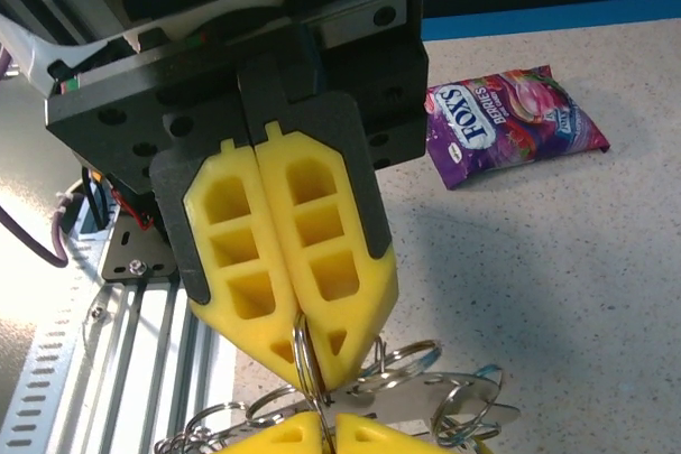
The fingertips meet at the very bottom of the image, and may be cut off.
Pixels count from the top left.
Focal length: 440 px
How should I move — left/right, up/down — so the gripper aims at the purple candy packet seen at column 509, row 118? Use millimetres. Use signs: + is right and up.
(178, 20)

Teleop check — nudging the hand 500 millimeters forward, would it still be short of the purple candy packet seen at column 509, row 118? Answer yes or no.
no

